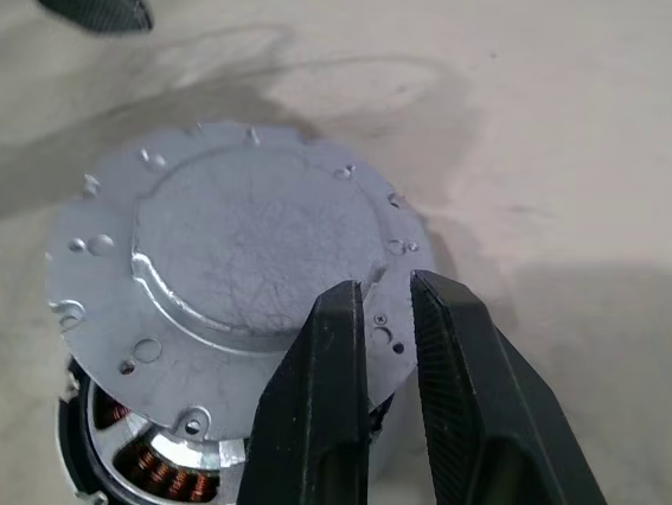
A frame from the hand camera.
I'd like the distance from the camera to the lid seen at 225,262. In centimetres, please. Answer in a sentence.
From the lens, the lid seen at 225,262 is about 10.6 cm away.

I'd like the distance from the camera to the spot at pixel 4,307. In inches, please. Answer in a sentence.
The spot at pixel 4,307 has a depth from the camera of 6.9 in.

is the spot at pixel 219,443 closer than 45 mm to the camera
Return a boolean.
false

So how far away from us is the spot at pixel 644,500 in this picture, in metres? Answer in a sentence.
Measured from the camera, the spot at pixel 644,500 is 0.103 m away.

